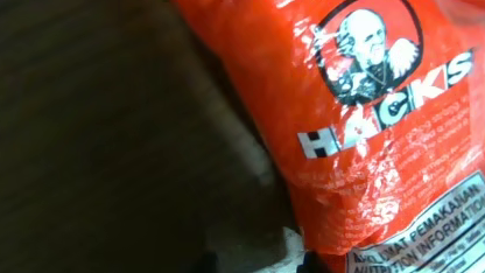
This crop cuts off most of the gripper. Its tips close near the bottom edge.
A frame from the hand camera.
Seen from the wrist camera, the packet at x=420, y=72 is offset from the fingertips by 0.03 metres right.
